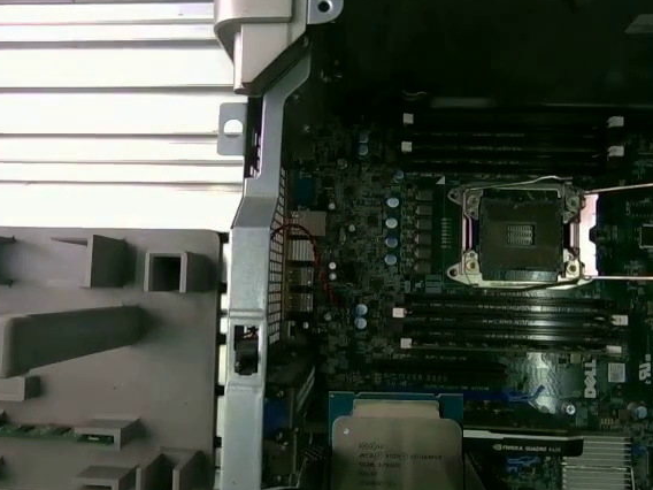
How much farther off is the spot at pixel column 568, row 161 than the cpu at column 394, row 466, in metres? 0.183
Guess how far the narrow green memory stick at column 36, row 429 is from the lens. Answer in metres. 0.339
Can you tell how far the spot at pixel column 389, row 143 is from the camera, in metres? 0.329
